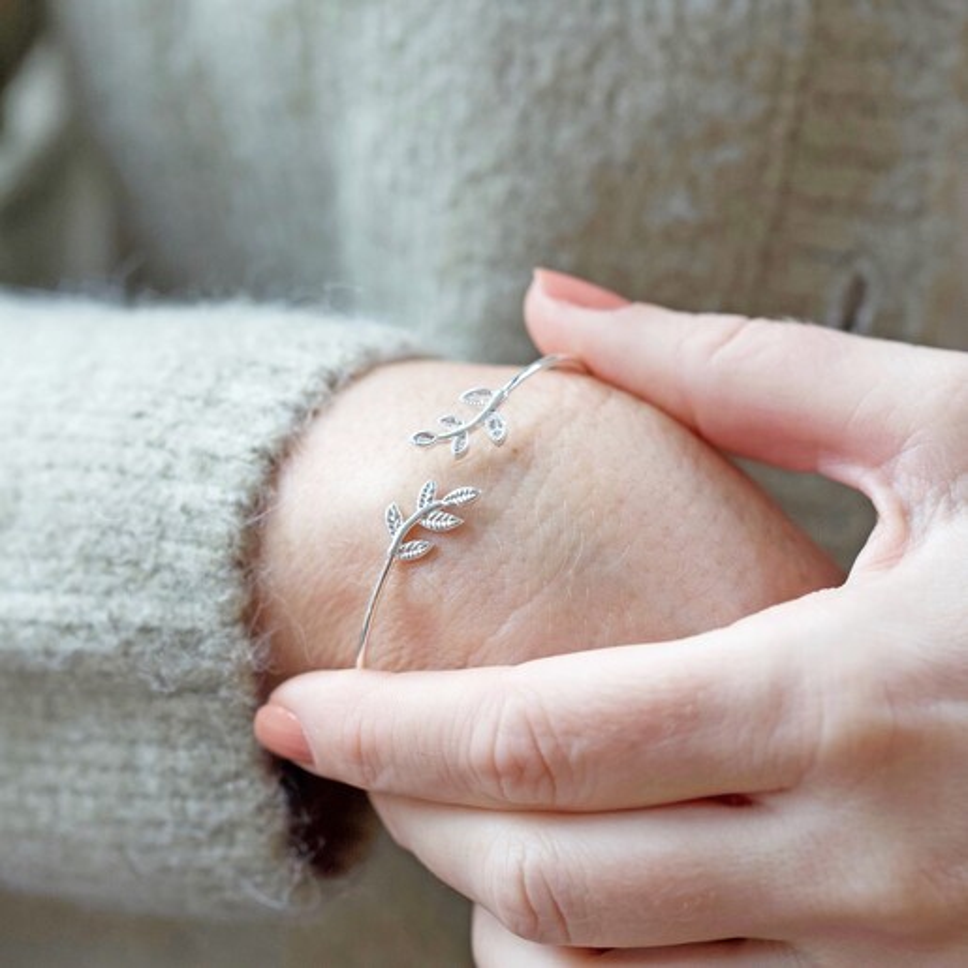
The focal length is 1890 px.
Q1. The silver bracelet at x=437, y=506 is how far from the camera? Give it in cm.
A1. 24.2

